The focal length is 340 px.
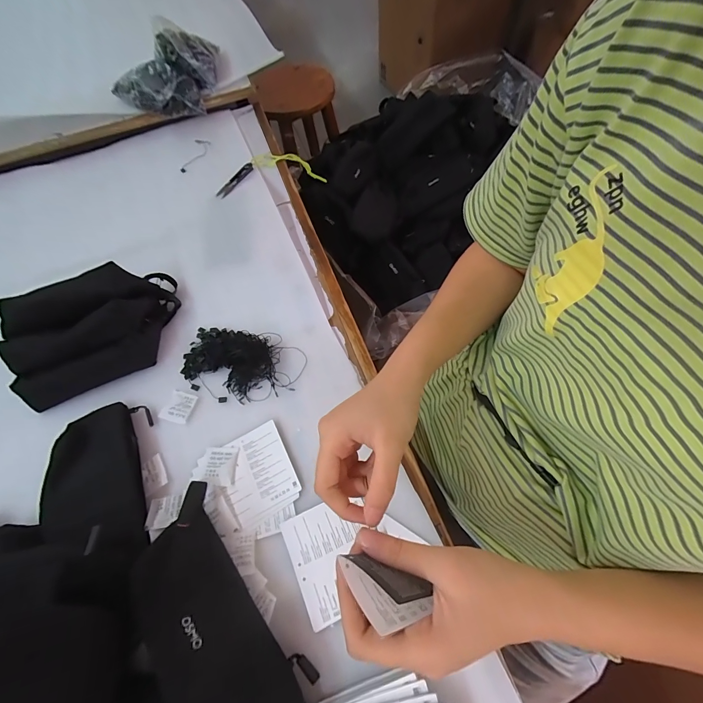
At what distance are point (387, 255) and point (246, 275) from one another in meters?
0.356

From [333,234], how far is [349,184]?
0.414ft

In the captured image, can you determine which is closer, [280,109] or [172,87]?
[172,87]

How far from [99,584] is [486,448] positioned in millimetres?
356

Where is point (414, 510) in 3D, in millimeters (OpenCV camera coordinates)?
(66, 168, 356)

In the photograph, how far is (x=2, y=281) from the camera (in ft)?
1.938

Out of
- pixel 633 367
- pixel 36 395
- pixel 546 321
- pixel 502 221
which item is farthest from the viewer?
pixel 36 395

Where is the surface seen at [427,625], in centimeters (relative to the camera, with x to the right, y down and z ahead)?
(4.3, 15.5, 19.0)

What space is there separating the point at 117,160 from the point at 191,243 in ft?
0.951

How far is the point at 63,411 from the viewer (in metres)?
0.441

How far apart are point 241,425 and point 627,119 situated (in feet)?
1.385

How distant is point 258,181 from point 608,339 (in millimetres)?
607

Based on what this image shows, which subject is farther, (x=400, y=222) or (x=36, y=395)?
(x=400, y=222)

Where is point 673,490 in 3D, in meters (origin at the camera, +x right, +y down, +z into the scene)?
(0.184, 0.079, 0.194)

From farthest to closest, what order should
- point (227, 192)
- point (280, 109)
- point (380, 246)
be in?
point (280, 109) → point (380, 246) → point (227, 192)

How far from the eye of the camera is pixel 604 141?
0.193 m

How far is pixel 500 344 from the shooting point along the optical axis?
317mm

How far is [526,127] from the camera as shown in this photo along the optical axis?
25.5 cm

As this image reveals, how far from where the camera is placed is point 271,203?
0.594 meters

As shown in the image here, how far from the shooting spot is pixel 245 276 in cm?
53.0

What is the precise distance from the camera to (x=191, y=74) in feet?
2.202

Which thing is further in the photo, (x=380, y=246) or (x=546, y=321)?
(x=380, y=246)

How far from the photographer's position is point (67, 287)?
1.417 ft
